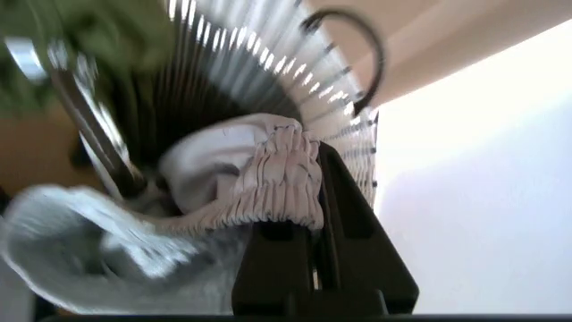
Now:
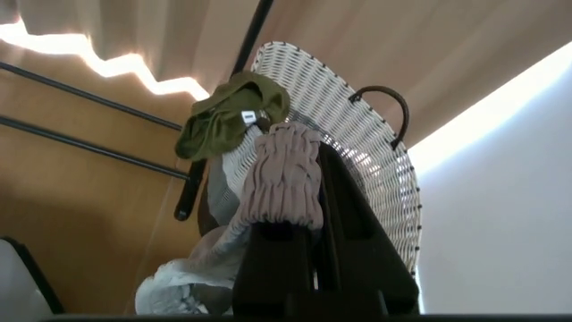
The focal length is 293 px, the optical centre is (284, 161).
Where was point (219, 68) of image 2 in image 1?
out of view
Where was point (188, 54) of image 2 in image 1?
out of view
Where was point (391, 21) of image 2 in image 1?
out of view
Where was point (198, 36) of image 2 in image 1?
out of view
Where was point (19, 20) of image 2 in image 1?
out of view
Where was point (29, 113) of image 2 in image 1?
out of view
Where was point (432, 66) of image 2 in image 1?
out of view
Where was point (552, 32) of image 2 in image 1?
out of view
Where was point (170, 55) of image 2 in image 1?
out of view
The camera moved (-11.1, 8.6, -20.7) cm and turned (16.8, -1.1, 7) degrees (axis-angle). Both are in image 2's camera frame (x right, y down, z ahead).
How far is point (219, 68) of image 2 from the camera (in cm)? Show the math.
Match in image 1: out of view, so can't triangulate
Estimated depth ≈ 93.8 cm
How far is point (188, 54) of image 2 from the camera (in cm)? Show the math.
Match in image 1: out of view, so can't triangulate
Estimated depth ≈ 89.0 cm
